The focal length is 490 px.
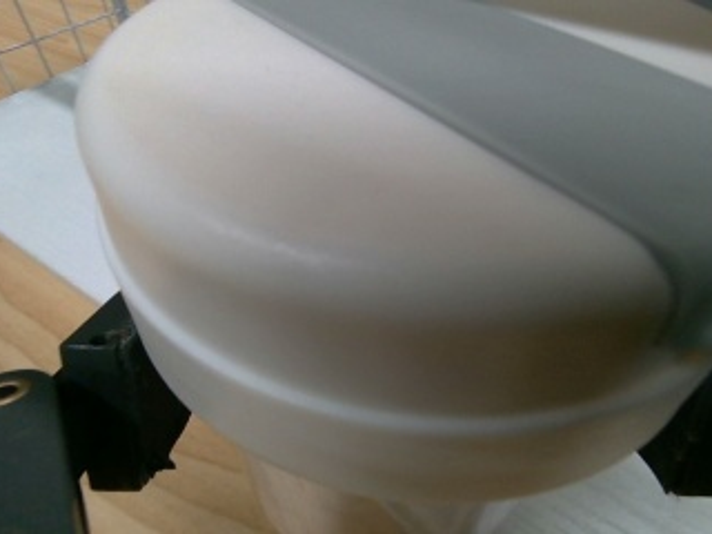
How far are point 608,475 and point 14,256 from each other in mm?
247

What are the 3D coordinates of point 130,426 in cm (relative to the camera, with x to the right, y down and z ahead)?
(-3.4, 2.4, 7.2)

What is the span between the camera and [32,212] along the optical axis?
8.33 inches

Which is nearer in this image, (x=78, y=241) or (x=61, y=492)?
(x=61, y=492)

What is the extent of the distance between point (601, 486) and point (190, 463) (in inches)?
4.82

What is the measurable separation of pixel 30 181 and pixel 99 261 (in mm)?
74

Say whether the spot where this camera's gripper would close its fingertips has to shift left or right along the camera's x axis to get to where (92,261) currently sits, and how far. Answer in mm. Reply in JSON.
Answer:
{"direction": "left", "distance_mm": 113}

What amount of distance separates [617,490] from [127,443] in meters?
0.127

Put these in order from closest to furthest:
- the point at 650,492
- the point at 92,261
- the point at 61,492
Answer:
the point at 61,492 → the point at 650,492 → the point at 92,261

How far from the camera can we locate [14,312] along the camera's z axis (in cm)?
19.4

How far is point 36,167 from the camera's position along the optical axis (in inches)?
9.19

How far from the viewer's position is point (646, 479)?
0.443 feet

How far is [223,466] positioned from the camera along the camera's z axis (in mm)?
153

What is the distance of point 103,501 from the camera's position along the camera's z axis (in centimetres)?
14.4

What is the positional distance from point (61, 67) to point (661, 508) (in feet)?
1.355

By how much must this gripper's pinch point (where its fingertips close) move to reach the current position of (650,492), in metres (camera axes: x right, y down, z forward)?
(0.073, 0.056, 0.020)

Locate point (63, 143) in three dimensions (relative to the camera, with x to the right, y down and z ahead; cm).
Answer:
(-15.2, -6.4, 24.8)

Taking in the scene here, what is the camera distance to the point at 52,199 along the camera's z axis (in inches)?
8.57

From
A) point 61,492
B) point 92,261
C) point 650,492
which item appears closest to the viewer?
point 61,492

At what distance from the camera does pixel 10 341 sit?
0.605 feet

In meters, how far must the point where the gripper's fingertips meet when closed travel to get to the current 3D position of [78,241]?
0.150

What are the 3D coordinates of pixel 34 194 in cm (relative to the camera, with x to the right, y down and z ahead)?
(-14.8, -3.3, 21.9)

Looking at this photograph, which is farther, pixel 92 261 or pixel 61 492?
pixel 92 261

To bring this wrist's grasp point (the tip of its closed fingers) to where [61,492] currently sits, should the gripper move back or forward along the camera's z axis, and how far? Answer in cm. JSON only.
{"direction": "back", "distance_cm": 6.2}

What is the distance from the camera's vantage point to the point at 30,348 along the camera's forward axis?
0.182m
